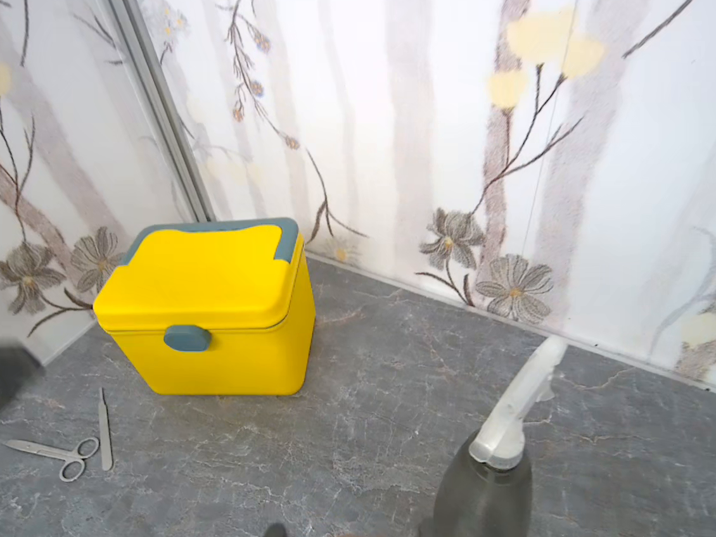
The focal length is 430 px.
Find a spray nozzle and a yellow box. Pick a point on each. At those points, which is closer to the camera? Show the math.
Spray nozzle: at (498, 440), depth ≈ 28.7 cm
Yellow box: at (207, 303), depth ≈ 44.4 cm
Comparison: 28.7 < 44.4
Answer: spray nozzle
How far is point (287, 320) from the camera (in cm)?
46.6
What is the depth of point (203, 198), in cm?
80.9
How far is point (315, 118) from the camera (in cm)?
58.3
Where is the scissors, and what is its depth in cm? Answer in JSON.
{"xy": [72, 456], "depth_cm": 51.7}
